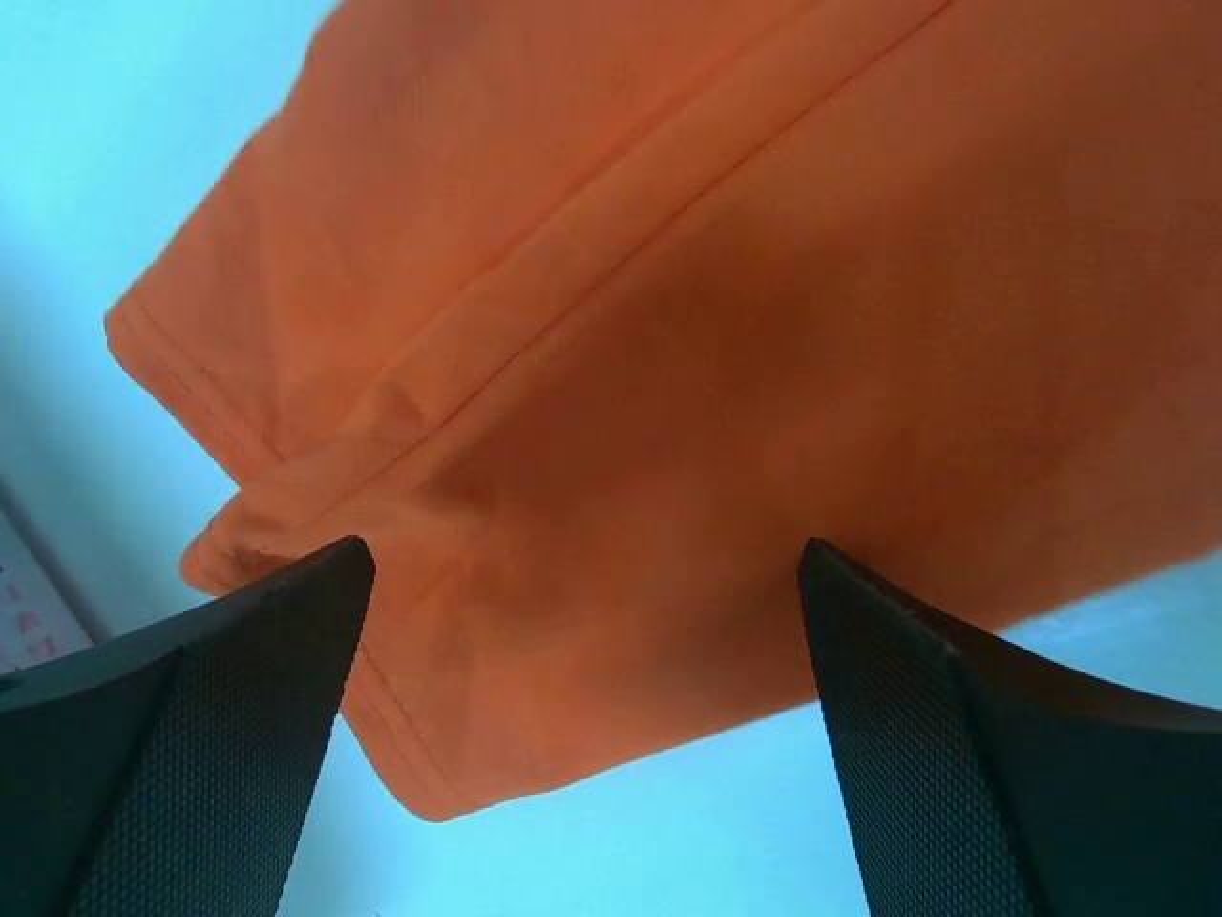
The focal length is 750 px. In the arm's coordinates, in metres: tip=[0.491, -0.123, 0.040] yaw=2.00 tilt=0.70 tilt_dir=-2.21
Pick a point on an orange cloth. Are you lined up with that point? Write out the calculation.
Orange cloth: at (587, 304)
Going straight down, the gripper lands at: (596, 536)
Gap right in the picture ≈ 0.001 m
Gap up in the picture ≈ 0.048 m
Picture right, in the arm's axes = (cos(yaw), sin(yaw)) = (cos(2.00), sin(2.00)) = (-0.416, 0.909)
Picture up, in the arm's axes = (-sin(yaw), cos(yaw)) = (-0.909, -0.416)
Move = gap right × picture right + gap up × picture up = 0.001 × (-0.416, 0.909) + 0.048 × (-0.909, -0.416) = (-0.044, -0.019) m
New position = tip + move = (0.491, -0.123) + (-0.044, -0.019) = (0.447, -0.142) m
Length of the move = √((-0.044)² + (-0.019)²) = 0.048 m
Lined up (within 0.02 m)? 0.048 ≥ 0.02, so no
